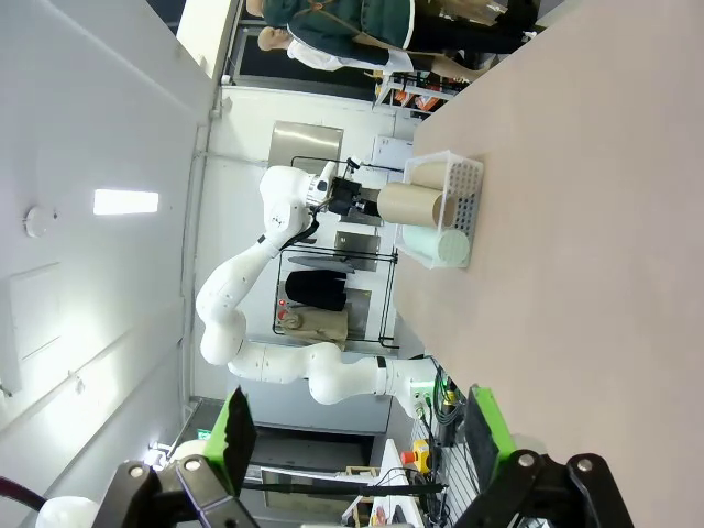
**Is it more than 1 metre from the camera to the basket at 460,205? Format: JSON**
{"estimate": false}

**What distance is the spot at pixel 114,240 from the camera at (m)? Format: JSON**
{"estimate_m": 2.40}

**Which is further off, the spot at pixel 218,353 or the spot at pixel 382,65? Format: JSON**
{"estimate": "spot at pixel 382,65"}

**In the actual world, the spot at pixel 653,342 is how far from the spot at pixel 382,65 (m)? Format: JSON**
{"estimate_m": 2.42}

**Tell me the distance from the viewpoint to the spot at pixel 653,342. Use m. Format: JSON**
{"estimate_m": 0.27}

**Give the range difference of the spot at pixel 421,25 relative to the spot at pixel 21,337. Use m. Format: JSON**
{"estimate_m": 0.34}

